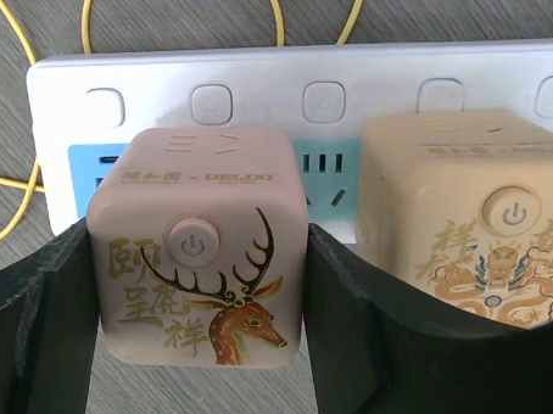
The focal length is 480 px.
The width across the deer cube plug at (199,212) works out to 2.2 in.
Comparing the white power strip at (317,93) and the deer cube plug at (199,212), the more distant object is the white power strip.
